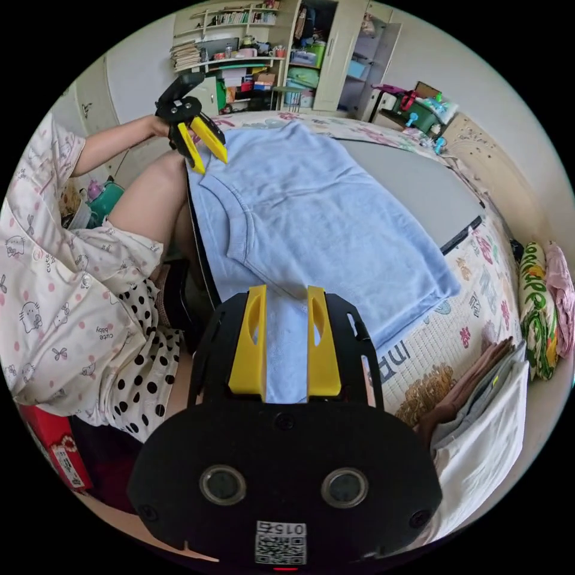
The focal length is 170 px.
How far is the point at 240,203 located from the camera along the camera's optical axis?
23.8cm

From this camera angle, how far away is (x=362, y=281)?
226 mm

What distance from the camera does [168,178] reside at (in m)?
0.302

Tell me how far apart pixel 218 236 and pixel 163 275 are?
0.304 metres

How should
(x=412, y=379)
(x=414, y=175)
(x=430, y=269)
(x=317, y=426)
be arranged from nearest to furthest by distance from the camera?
(x=317, y=426) < (x=412, y=379) < (x=430, y=269) < (x=414, y=175)

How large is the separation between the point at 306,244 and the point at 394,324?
17.2cm

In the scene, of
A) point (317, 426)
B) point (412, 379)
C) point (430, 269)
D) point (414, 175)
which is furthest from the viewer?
point (414, 175)

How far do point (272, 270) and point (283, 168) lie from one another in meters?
0.223

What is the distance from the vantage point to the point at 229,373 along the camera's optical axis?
0.065 metres

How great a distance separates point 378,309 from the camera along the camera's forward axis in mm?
218

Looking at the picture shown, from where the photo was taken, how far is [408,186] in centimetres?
34.7

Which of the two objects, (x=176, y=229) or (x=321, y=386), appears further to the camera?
(x=176, y=229)

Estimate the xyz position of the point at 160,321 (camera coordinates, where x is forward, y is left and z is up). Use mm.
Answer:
(325, 292, -69)

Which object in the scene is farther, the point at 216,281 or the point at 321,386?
the point at 216,281

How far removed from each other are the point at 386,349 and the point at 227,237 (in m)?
0.268

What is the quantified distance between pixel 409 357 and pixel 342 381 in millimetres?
226

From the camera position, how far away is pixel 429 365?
202 millimetres

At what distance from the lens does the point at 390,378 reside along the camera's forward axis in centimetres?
19.3

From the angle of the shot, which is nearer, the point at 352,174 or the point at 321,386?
the point at 321,386

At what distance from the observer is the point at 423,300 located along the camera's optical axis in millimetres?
236

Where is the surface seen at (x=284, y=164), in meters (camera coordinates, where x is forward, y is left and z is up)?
(0.283, 0.004, 0.253)

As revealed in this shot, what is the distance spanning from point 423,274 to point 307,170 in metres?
0.293

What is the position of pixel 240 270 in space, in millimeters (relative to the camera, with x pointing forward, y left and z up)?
(207, 58, 27)
